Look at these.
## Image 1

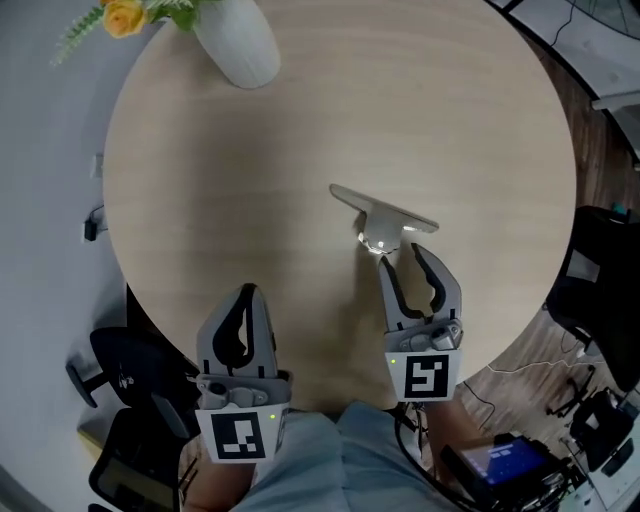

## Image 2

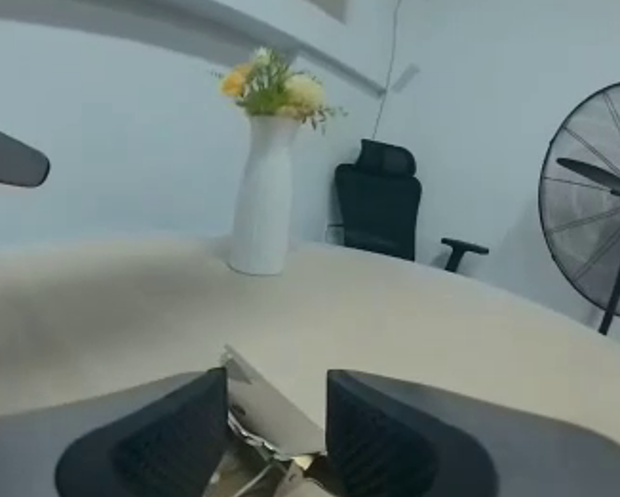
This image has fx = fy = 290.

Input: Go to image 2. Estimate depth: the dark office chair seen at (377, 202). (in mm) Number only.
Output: 1613
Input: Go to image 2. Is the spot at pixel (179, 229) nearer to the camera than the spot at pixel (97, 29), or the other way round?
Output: spot at pixel (97, 29)
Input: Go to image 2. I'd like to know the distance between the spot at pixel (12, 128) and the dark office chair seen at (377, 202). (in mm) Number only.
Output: 1683
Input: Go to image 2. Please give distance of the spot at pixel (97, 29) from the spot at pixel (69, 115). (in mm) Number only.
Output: 329
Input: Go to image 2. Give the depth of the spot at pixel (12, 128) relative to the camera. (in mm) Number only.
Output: 579
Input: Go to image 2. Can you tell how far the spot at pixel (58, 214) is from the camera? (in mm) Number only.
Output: 771
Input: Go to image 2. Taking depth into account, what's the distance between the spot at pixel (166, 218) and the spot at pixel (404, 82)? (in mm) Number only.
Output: 1701
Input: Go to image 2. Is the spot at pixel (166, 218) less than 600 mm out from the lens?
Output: No.
